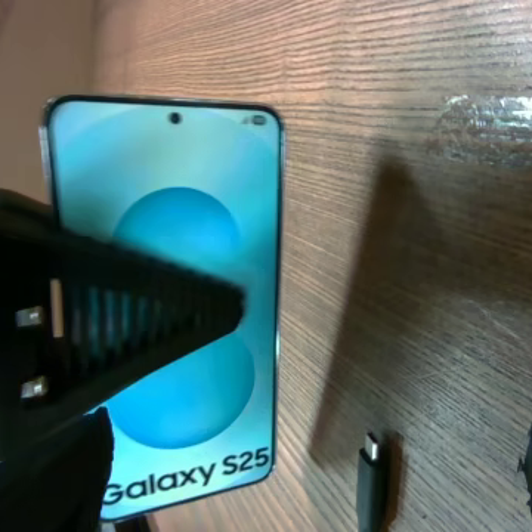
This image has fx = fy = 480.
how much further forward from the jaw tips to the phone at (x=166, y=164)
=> Estimated 0.06 metres.
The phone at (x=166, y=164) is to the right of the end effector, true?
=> No
